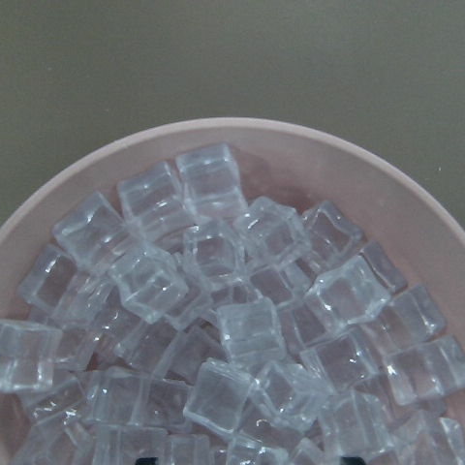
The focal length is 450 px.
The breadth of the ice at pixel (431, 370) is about 0.031 metres.
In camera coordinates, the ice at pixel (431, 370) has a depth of 0.182 metres.
